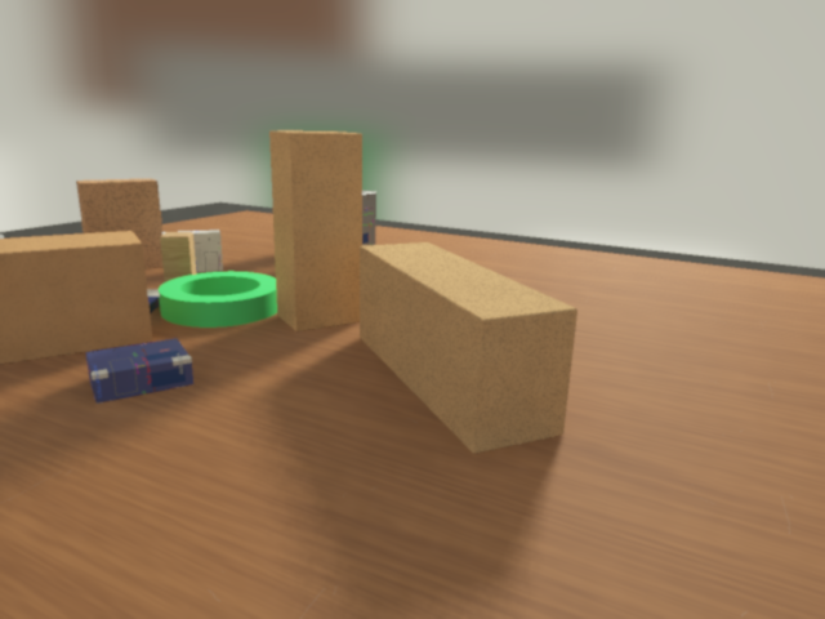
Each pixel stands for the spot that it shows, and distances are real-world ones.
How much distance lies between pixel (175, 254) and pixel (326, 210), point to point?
~8.1 inches
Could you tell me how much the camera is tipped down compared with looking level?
~17°
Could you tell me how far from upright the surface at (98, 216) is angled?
~0°
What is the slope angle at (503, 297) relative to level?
~0°
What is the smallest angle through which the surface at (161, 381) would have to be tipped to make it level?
~90°
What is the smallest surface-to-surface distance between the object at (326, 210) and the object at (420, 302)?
~1.5 inches
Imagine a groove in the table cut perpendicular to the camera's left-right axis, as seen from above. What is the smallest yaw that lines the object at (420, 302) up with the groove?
~24°
